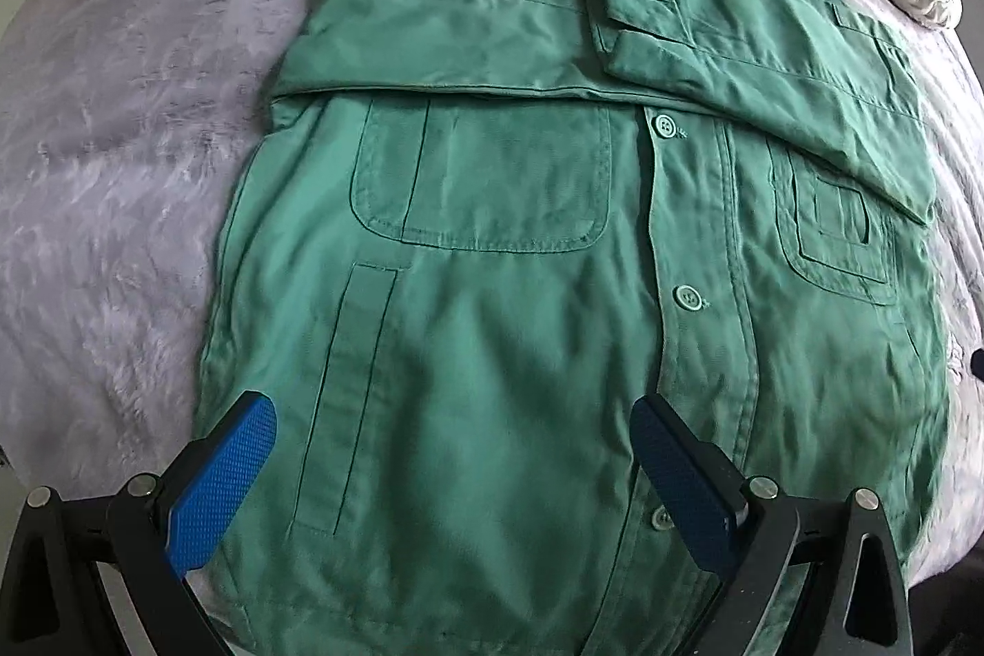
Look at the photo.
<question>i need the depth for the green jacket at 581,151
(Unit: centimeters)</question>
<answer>around 19.6 centimeters</answer>
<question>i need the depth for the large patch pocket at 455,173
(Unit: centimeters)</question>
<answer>around 19.9 centimeters</answer>
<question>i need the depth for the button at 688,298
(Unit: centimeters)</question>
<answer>around 16.7 centimeters</answer>
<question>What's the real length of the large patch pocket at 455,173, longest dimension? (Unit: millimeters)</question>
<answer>around 125 millimeters</answer>
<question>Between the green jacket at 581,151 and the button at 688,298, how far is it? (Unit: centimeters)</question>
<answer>around 8.7 centimeters</answer>
